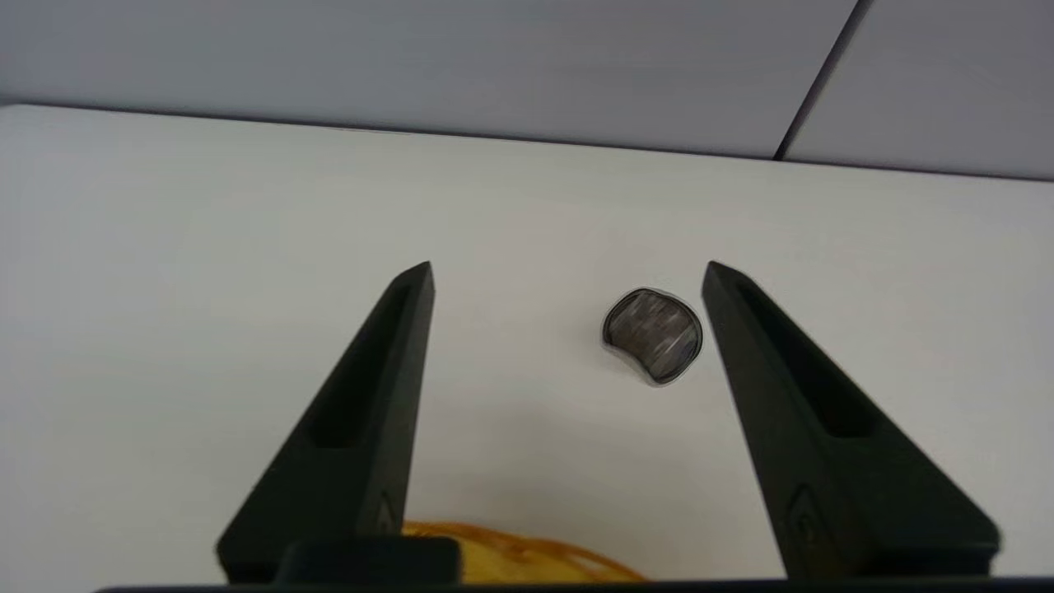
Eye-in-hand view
Do you know how wide the coffee capsule is? Answer in cm. Return JSON.
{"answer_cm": 3}
What's the range from the camera to the coffee capsule? Answer in cm. Return JSON.
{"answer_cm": 18}
